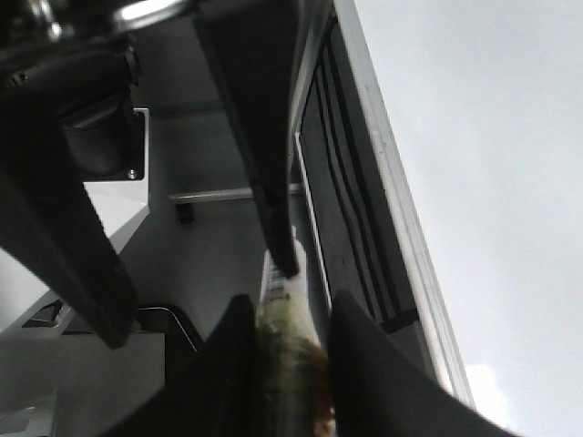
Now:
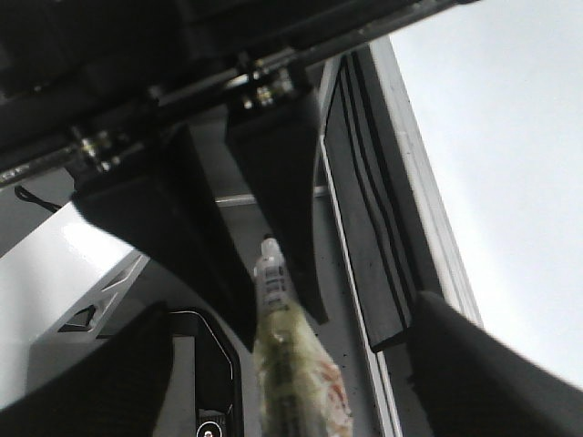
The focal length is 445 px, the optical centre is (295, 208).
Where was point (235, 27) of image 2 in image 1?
moved
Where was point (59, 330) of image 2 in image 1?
[23, 326]
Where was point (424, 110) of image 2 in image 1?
[398, 111]
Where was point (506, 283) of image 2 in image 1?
[472, 282]
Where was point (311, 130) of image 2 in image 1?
moved
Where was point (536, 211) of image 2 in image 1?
[502, 212]
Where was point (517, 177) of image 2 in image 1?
[485, 178]
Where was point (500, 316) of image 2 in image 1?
[466, 313]
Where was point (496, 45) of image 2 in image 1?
[467, 49]
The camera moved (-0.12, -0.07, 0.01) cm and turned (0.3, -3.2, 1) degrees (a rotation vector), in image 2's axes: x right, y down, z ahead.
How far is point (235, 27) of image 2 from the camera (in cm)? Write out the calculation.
Match in image 1: it moved, so can't triangulate
Depth ≈ 8.3 cm
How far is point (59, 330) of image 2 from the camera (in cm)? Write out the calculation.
Match in image 1: (23, 326)
Lens distortion: small
With the camera's turn undone = (23, 326) rotated by (-0.3, 3.2, -1) degrees = (58, 329)
Disparity in x = 58 - 59 = -1 px, too small to triangulate
Depth ≈ 45.6 cm
